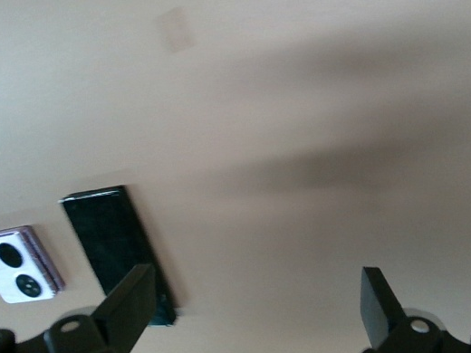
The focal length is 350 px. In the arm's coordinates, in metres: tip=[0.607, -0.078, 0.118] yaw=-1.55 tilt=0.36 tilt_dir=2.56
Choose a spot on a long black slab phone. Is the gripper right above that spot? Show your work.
Long black slab phone: pixel (110, 246)
Where the gripper would land: (300, 161)
Error right in the picture ≈ -0.185 m
Error up in the picture ≈ -0.101 m
Picture right, in the arm's axes = (cos(yaw), sin(yaw)) = (cos(-1.55), sin(-1.55)) = (0.021, -1.000)
Picture up, in the arm's axes = (-sin(yaw), cos(yaw)) = (1.000, 0.021)
Move = error right * picture right + error up * picture up = -0.185 * (0.021, -1.000) + (-0.101) * (1.000, 0.021) = (-0.105, 0.183) m
Goal = tip + move = (0.607, -0.078) + (-0.105, 0.183) = (0.502, 0.105) m
Distance to move = sqrt((-0.105)^2 + 0.183^2) = 0.211 m
Lined up (within 0.02 m)? 0.211 >= 0.02, so no
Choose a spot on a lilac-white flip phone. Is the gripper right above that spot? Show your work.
Lilac-white flip phone: pixel (20, 264)
Where the gripper would land: (300, 161)
Error right in the picture ≈ -0.297 m
Error up in the picture ≈ -0.135 m
Picture right, in the arm's axes = (cos(yaw), sin(yaw)) = (cos(-1.55), sin(-1.55)) = (0.021, -1.000)
Picture up, in the arm's axes = (-sin(yaw), cos(yaw)) = (1.000, 0.021)
Move = error right * picture right + error up * picture up = -0.297 * (0.021, -1.000) + (-0.135) * (1.000, 0.021) = (-0.141, 0.294) m
Goal = tip + move = (0.607, -0.078) + (-0.141, 0.294) = (0.466, 0.216) m
Distance to move = sqrt((-0.141)^2 + 0.294^2) = 0.326 m
Lined up (within 0.02 m)? 0.326 >= 0.02, so no
